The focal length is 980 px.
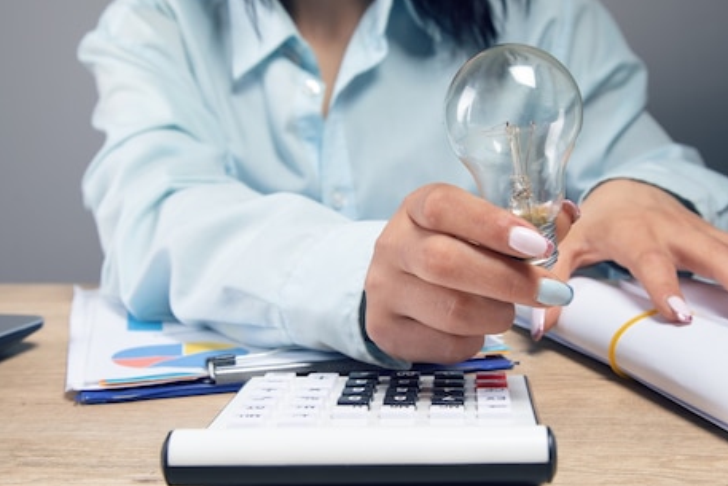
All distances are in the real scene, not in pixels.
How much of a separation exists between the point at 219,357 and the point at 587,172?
0.55 m

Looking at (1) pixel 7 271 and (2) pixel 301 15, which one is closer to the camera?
(2) pixel 301 15

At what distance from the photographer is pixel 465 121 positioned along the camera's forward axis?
1.49 feet

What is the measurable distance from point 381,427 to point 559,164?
0.17 meters

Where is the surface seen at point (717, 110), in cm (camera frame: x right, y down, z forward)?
(54, -20, 147)

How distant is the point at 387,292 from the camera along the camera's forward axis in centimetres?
52

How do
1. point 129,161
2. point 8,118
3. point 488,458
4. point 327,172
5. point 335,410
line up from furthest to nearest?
point 8,118 → point 327,172 → point 129,161 → point 335,410 → point 488,458

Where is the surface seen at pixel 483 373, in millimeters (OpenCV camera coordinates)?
(63, 69, 516)

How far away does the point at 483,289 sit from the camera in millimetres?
448

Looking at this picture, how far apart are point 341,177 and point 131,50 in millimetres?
249

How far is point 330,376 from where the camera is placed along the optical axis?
0.52 m

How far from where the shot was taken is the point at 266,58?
1018 millimetres

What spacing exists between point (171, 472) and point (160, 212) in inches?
16.5

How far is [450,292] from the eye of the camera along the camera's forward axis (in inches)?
19.4

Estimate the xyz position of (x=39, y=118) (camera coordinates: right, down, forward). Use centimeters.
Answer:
(-53, -20, 161)

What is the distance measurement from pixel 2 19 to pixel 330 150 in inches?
32.2

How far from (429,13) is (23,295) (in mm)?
500

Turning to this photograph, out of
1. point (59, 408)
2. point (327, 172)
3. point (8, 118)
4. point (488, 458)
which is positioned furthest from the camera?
point (8, 118)

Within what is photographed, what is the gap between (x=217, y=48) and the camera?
1050 mm

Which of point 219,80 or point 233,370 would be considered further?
point 219,80

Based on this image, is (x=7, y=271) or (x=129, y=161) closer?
(x=129, y=161)

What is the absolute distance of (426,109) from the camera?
1.05m

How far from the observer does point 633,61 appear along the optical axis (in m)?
1.08
